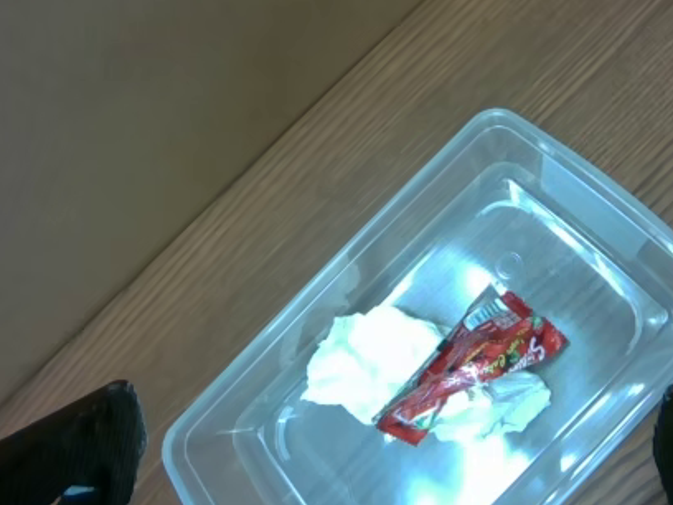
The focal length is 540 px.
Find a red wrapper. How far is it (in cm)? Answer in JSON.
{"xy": [502, 340], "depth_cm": 36.2}
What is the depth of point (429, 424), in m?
0.35
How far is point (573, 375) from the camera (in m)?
0.38
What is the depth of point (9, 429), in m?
0.50
